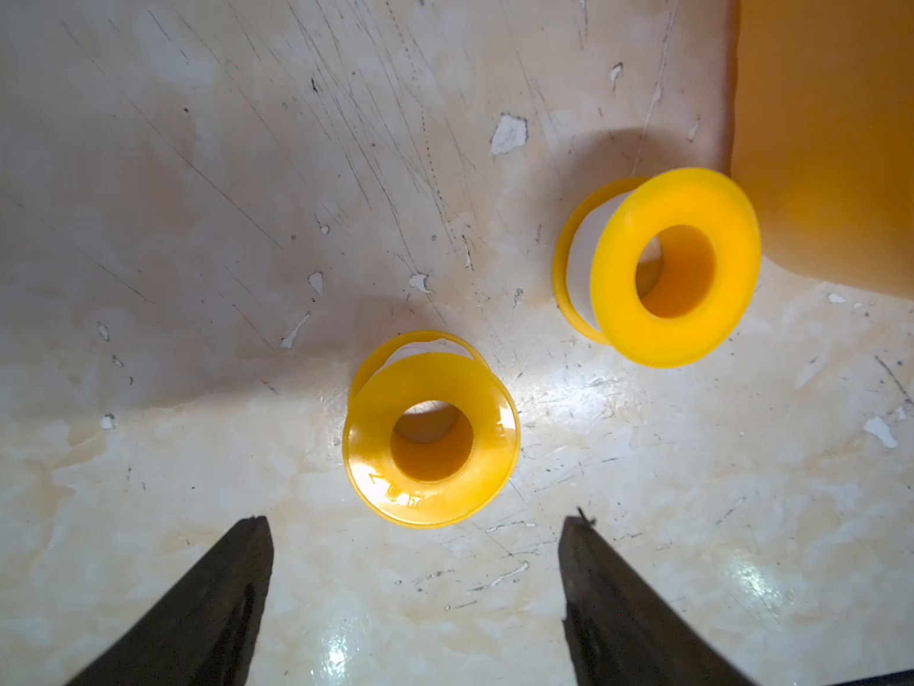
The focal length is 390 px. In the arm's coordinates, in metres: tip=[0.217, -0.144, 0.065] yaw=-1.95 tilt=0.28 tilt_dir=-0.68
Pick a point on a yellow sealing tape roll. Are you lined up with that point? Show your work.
Yellow sealing tape roll: at (431, 453)
Spot straight below the gripper: (395, 473)
Error right in the picture ≈ 0.014 m
Error up in the picture ≈ -0.003 m
Picture right, in the arm's axes = (cos(yaw), sin(yaw)) = (cos(-1.95), sin(-1.95)) = (-0.370, -0.929)
Picture up, in the arm's axes = (-sin(yaw), cos(yaw)) = (0.929, -0.370)
Move = error right × picture right + error up × picture up = 0.014 × (-0.370, -0.929) + (-0.003) × (0.929, -0.370) = (-0.008, -0.012) m
Target = tip + move = (0.217, -0.144) + (-0.008, -0.012) = (0.209, -0.156) m
Length of the move = √((-0.008)² + (-0.012)²) = 0.014 m
Lined up (within 0.02 m)? 0.014 < 0.02, so yes
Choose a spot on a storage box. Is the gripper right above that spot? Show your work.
Storage box: at (843, 135)
Spot straight below the gripper: (395, 473)
Error right in the picture ≈ 0.113 m
Error up in the picture ≈ 0.091 m
Picture right, in the arm's axes = (cos(yaw), sin(yaw)) = (cos(-1.95), sin(-1.95)) = (-0.370, -0.929)
Picture up, in the arm's axes = (-sin(yaw), cos(yaw)) = (0.929, -0.370)
Move = error right × picture right + error up × picture up = 0.113 × (-0.370, -0.929) + 0.091 × (0.929, -0.370) = (0.043, -0.139) m
Target = tip + move = (0.217, -0.144) + (0.043, -0.139) = (0.260, -0.283) m
Length of the move = √(0.043² + (-0.139)²) = 0.145 m
Lined up (within 0.02 m)? 0.145 ≥ 0.02, so no
